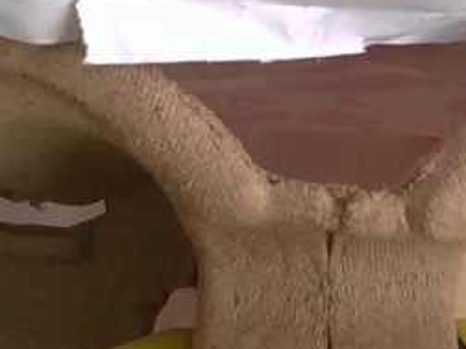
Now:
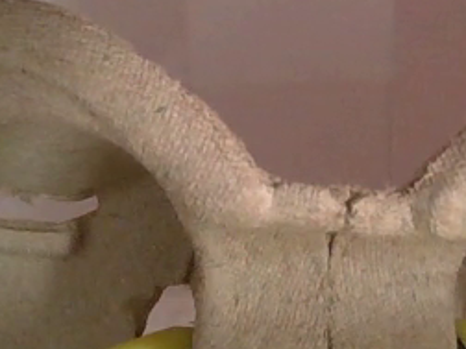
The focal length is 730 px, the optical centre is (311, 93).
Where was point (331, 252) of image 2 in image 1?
moved
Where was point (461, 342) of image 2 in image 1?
on the gripper
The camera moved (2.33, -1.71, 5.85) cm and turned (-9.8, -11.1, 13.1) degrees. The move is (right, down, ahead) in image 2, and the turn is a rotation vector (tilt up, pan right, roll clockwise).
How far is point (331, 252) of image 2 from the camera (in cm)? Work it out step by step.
Match in image 1: it moved, so can't triangulate
Depth by eye: about 7.6 cm
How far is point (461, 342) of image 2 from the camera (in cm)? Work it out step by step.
Match in image 1: it moves with the camera, so can't triangulate
Depth by eye: about 8.3 cm
